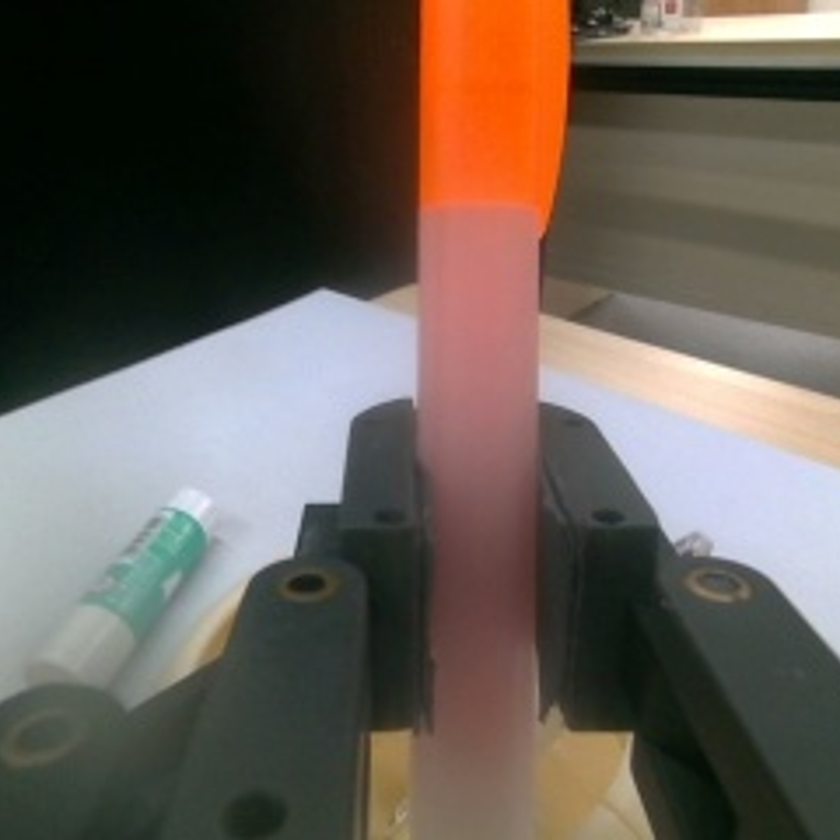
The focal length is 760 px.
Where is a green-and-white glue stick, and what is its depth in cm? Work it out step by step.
Position in the image: (117, 610)
Edge pixels: (103, 577), (155, 619)
Size in the image = sqrt((155 - 103)**2 + (619 - 577)**2) = 67 px
Actual size ~ 2.4 cm
Distance from the camera = focal length * actual size / size in the image = 760 * 2.4 / 67 = 27.2 cm
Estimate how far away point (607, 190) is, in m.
1.559
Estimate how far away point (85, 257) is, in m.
0.632
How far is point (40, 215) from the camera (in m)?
0.601
